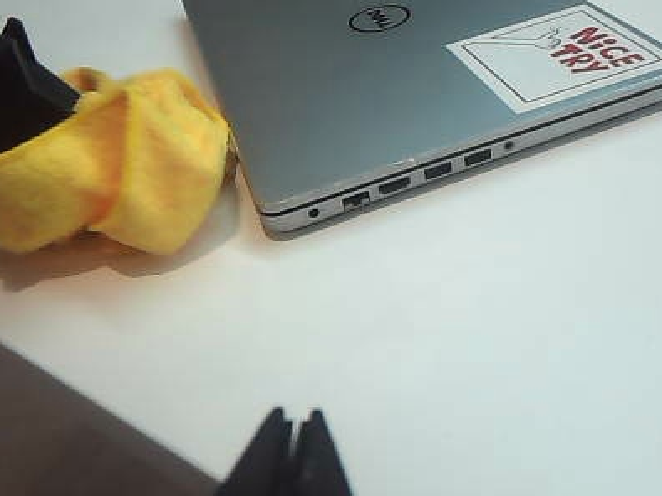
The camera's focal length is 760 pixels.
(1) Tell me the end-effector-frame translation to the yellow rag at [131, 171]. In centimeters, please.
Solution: Left: 9.7 cm, then down: 9.9 cm, then forward: 20.8 cm
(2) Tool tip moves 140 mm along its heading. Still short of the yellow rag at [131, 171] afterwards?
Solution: Yes
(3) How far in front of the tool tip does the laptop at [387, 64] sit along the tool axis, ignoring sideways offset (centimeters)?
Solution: ~33.1 cm
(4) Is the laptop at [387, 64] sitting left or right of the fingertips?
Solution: Right
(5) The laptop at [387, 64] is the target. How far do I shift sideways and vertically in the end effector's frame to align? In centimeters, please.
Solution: Right: 1.2 cm, then down: 10.5 cm
